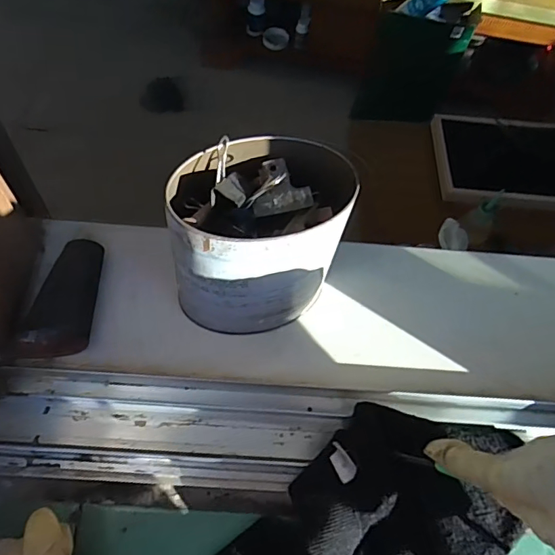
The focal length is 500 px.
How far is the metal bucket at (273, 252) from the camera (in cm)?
35.8
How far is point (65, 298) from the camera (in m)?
0.38
